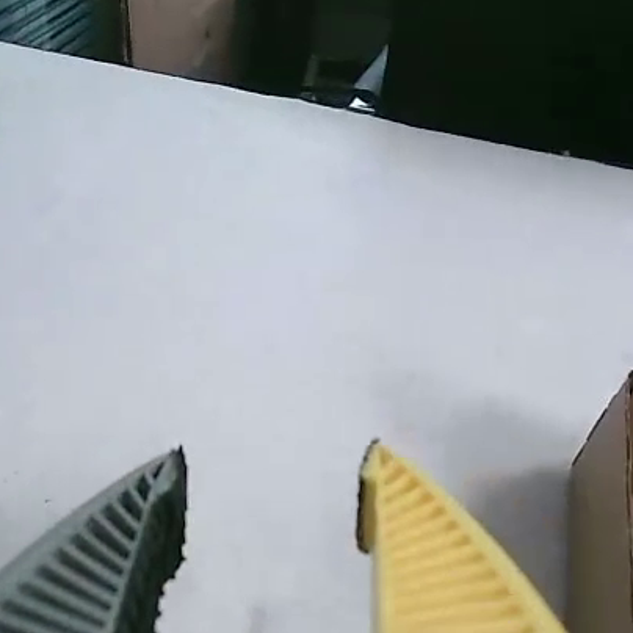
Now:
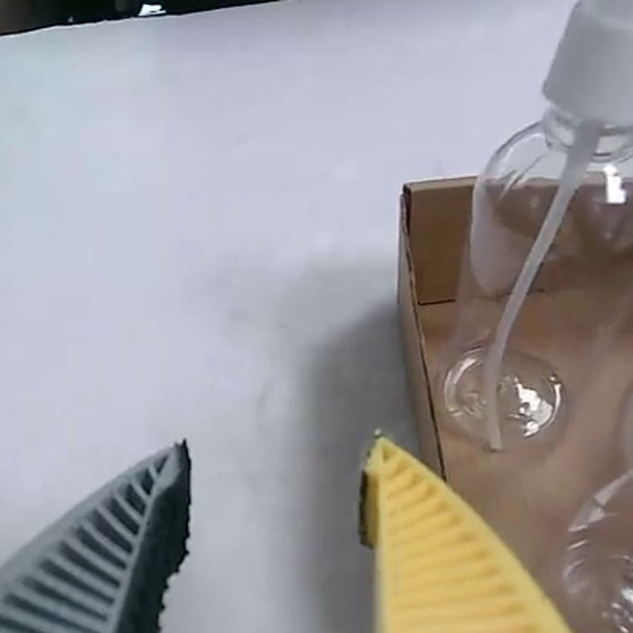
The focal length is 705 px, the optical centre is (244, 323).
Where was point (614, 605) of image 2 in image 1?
out of view
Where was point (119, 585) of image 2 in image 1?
on the gripper
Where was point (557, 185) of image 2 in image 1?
out of view
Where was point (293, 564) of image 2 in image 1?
out of view
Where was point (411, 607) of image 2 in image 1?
on the gripper
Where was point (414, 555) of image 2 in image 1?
on the gripper
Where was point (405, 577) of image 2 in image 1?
on the gripper
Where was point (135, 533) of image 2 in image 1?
on the gripper
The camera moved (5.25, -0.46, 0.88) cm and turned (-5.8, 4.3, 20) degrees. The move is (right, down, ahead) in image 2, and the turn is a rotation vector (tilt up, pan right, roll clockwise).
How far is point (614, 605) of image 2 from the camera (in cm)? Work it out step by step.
In image 1: out of view, so can't triangulate
Depth by eye ≈ 21.0 cm
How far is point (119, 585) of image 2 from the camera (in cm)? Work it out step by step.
In image 1: it moves with the camera, so can't triangulate
Depth by eye ≈ 9.4 cm
